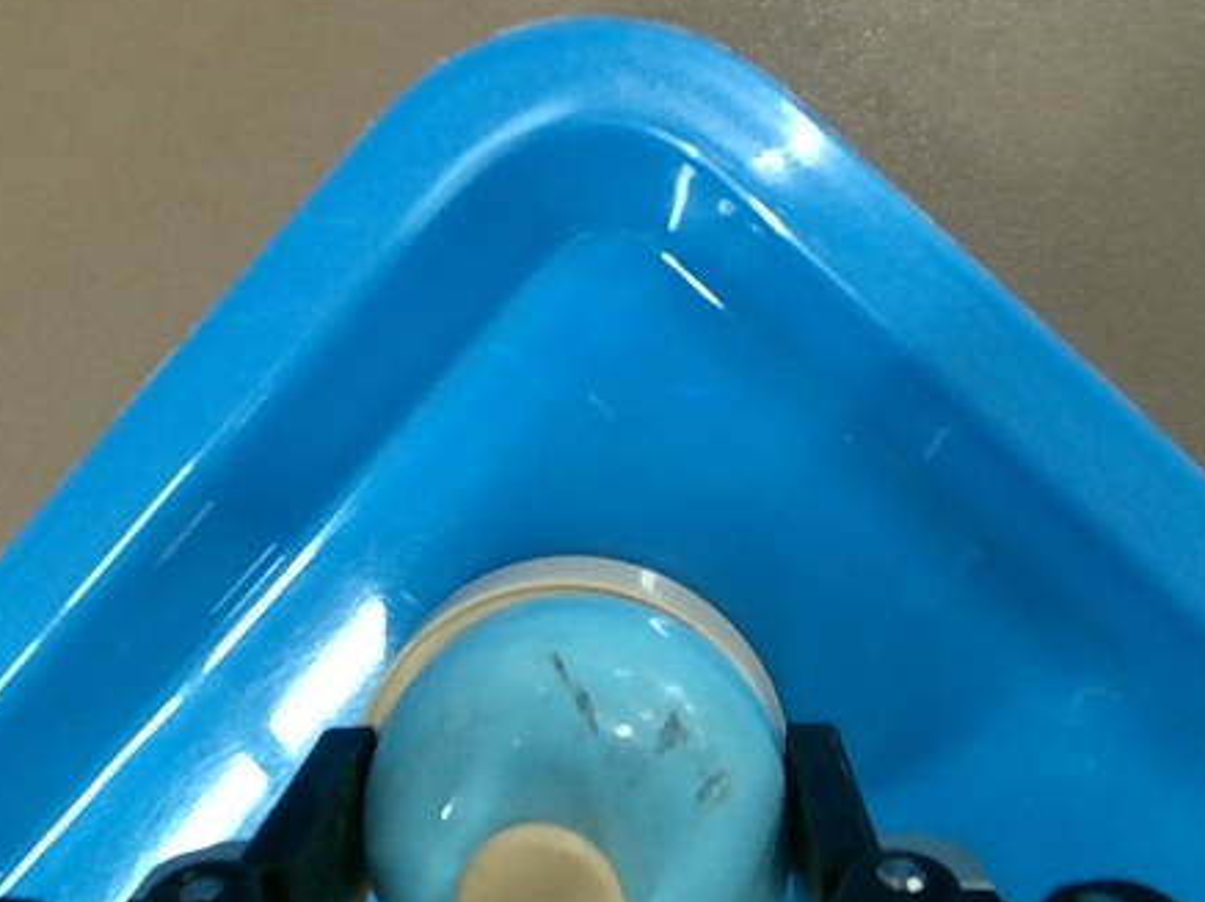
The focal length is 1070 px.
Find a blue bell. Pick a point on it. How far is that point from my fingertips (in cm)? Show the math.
Where the fingertips would meet: at (578, 771), depth ≈ 16.4 cm
Blue bell: at (574, 806), depth ≈ 12.6 cm
Ahead = object depth − fingertip depth = 12.6 − 16.4 = -3.8 cm
Right of the fingertips ≈ 0.2 cm
Down from the fingertips ≈ -1.0 cm
Straight-line distance = √(ahead² + right² + down²) = √((-3.8)² + 0.2² + (-1.0)²) = 3.9 cm
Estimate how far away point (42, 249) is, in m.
0.176
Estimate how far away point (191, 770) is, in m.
0.172
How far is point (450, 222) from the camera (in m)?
0.139
